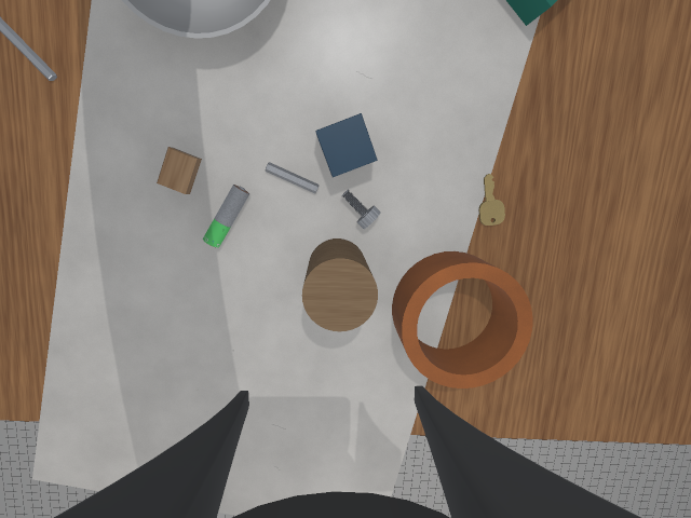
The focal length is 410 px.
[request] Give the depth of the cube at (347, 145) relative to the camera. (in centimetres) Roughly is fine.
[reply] 29
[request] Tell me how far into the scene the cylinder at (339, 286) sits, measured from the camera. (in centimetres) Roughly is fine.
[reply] 25
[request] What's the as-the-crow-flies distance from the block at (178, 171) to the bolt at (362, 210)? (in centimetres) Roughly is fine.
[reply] 14
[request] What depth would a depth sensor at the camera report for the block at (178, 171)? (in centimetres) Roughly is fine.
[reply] 30
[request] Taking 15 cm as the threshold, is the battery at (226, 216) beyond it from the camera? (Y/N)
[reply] Y
